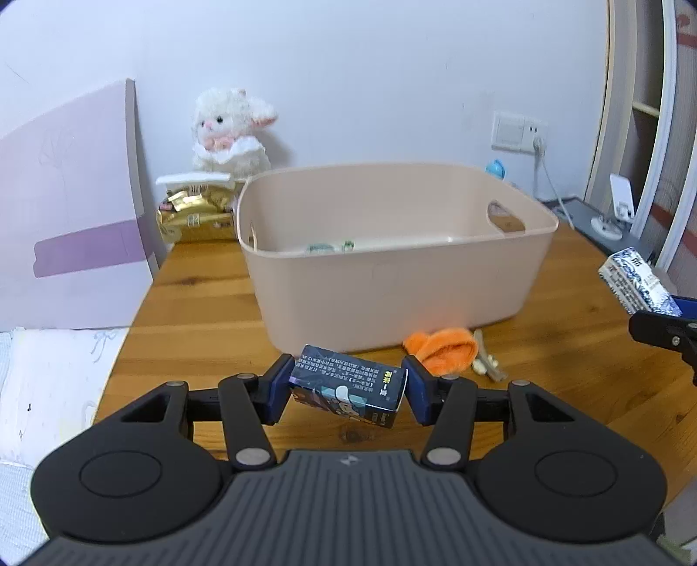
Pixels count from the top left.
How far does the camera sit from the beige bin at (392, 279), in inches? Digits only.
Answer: 9.4
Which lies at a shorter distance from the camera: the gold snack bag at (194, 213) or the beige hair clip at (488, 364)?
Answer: beige hair clip
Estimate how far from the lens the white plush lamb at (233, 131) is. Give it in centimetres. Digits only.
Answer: 49.4
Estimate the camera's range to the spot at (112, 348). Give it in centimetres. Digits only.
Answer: 60.3
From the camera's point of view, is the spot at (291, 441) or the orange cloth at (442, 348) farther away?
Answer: orange cloth at (442, 348)
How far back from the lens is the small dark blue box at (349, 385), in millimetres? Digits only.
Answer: 132
